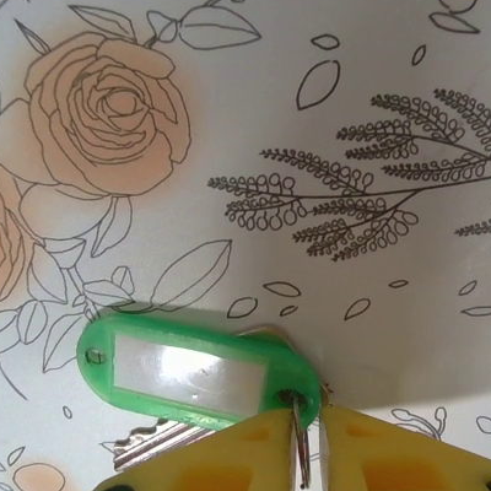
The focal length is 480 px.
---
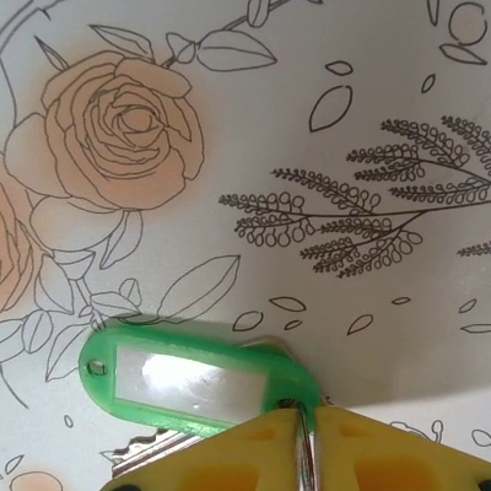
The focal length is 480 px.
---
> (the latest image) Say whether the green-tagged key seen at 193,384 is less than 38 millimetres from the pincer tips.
yes
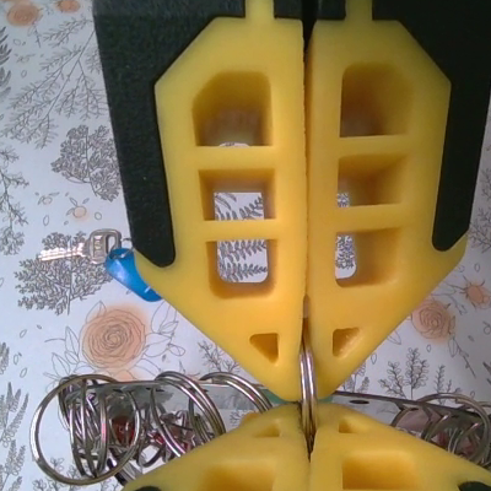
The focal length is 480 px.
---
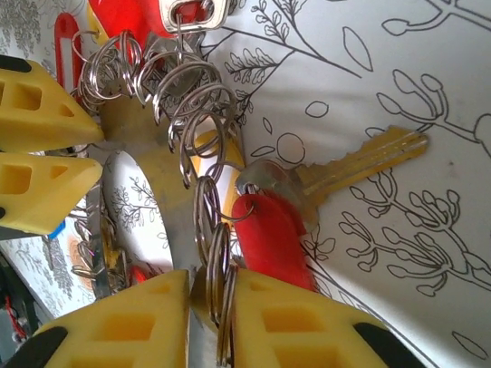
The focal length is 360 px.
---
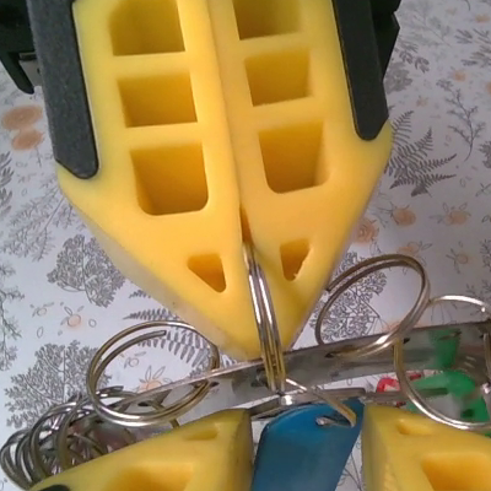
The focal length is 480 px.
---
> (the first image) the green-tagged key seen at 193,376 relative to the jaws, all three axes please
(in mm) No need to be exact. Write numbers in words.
left by twenty-three millimetres, up by eight millimetres, forward by six millimetres
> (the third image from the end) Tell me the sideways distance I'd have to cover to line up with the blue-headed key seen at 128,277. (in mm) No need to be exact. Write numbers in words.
left by one hundred twelve millimetres
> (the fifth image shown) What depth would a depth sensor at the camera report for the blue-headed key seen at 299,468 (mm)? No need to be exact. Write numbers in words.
ninety-eight millimetres
